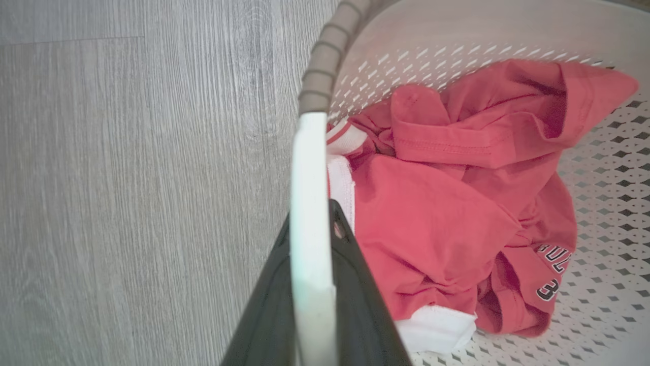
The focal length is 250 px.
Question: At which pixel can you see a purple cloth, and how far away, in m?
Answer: No purple cloth in view, so I can't say.

